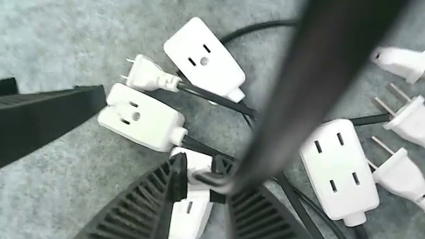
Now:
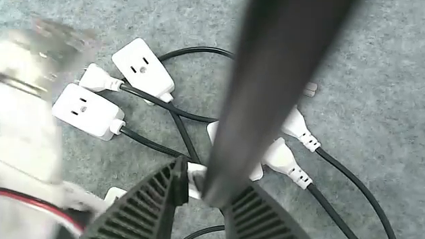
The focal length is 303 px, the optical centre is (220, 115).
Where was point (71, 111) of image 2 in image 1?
[122, 120]
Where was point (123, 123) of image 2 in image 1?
[186, 132]
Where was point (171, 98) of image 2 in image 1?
[242, 96]
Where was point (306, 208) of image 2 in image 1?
out of view
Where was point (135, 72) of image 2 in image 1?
[195, 65]
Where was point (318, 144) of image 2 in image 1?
out of view
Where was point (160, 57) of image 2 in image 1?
[222, 38]
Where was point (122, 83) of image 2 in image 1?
[179, 81]
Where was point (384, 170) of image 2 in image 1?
out of view
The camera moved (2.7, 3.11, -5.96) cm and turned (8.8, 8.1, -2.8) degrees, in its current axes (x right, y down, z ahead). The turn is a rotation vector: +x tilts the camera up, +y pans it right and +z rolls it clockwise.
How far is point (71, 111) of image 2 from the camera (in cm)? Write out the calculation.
Match in image 1: (122, 120)
Lens distortion: small
Without the rotation = (122, 120) rotated by (-8.8, -8.1, 2.8) degrees = (69, 163)
Disparity in y = 163 - 111 = 52 px
Pixels from centre = 163 - 115 = 48 px
Depth = (focal length × move down - pixels from centre × move ahead) / disparity = (303 × 3.11 - 48 × (-5.96)) / 52 = (942.33 - (-286.08)) / 52 = 1228.41 / 52 = 23.6 cm
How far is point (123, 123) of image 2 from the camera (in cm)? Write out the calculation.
Match in image 1: (186, 132)
Lens distortion: small
Without the rotation = (186, 132) rotated by (-8.8, -8.1, 2.8) degrees = (138, 178)
Disparity in y = 178 - 123 = 55 px
Pixels from centre = 178 - 115 = 63 px
Depth = (focal length × move down - pixels from centre × move ahead) / disparity = (303 × 3.11 - 63 × (-5.96)) / 55 = (942.33 - (-375.48)) / 55 = 1317.81 / 55 = 24.0 cm
